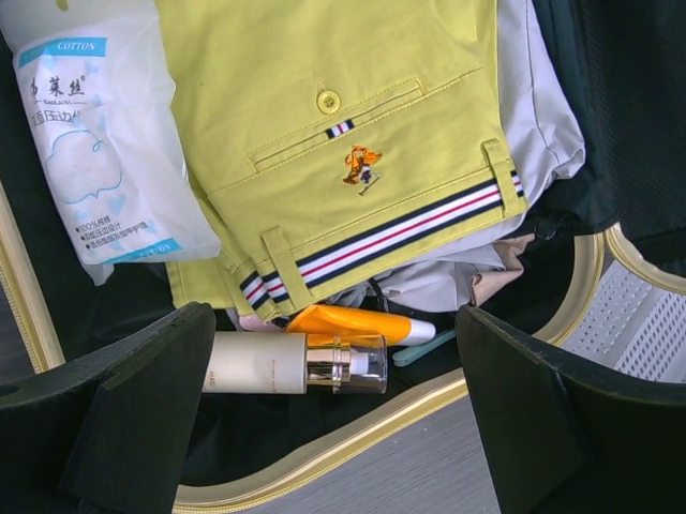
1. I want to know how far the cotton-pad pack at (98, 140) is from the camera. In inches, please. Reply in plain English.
The z-distance from the camera to the cotton-pad pack at (98, 140) is 8 in.
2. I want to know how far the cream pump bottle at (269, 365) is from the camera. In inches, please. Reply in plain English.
The z-distance from the camera to the cream pump bottle at (269, 365) is 11 in.
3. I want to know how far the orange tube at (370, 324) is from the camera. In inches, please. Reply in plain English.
The z-distance from the camera to the orange tube at (370, 324) is 12 in.
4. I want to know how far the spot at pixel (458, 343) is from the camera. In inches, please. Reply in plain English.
The z-distance from the camera to the spot at pixel (458, 343) is 6 in.
